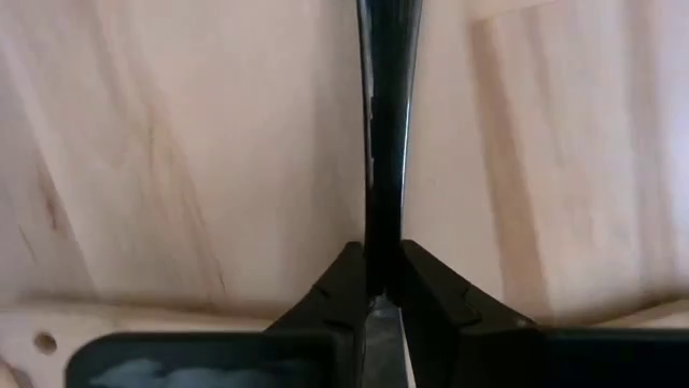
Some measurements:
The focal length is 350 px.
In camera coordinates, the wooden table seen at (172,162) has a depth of 112 mm.
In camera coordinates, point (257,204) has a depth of 114 mm.
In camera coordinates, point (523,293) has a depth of 118 mm.
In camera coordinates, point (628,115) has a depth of 107 mm.
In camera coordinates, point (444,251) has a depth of 116 mm.
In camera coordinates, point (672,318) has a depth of 112 mm.
